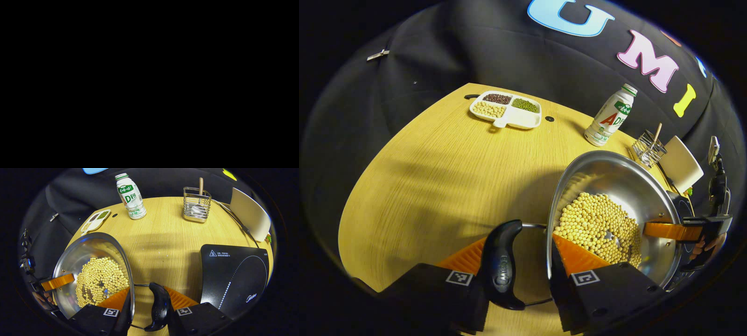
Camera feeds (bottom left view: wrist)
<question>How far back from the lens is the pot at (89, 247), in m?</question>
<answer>0.190 m, roughly.</answer>
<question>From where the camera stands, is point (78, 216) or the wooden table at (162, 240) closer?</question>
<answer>The wooden table at (162, 240) is nearer the lens.</answer>
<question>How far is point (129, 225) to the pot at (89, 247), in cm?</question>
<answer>About 15.6 cm, straight-line.</answer>
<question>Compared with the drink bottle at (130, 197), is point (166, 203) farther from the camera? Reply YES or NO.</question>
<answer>YES.</answer>
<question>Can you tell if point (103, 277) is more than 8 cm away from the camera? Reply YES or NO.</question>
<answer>YES.</answer>
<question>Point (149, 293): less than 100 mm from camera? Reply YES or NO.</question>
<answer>NO.</answer>
